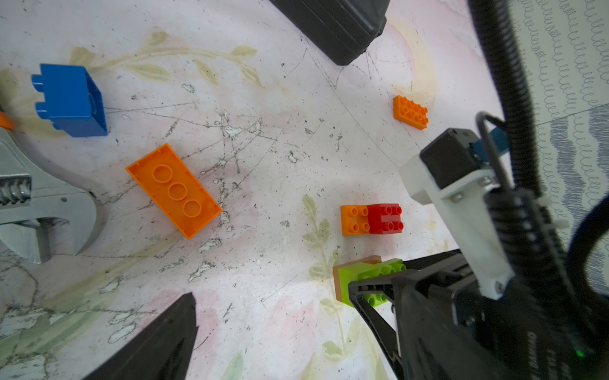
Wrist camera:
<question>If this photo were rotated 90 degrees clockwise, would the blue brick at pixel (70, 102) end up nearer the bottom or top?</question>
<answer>Top</answer>
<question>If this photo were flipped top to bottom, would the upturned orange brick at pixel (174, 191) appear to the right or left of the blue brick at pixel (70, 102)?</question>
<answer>Right</answer>
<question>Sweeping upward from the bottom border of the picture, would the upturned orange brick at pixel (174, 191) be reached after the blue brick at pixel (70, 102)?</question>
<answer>No</answer>
